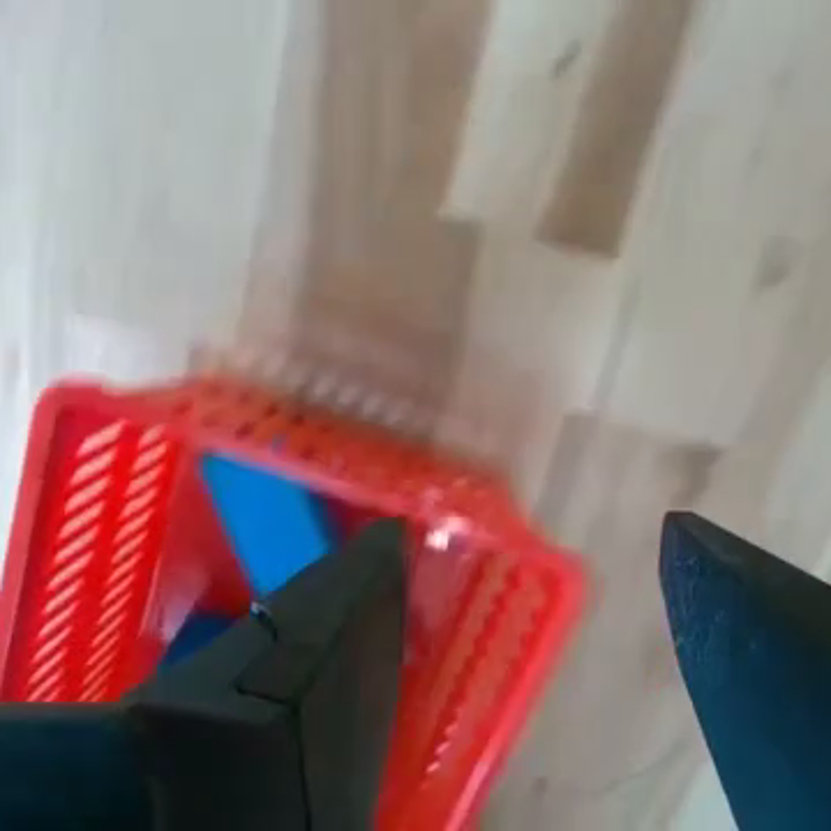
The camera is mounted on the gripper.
Centering the tool tip on the red bin at (114, 543) calls for a sideways translation of 100 millimeters to the left.
Looking down the gripper's axis, the fingertips are behind the red bin at (114, 543) by 67 millimeters.
To reach the blue block at (259, 529), the hand has to go left.
Along the tool axis, the blue block at (259, 529) sits beyond the tool tip by 66 millimeters.
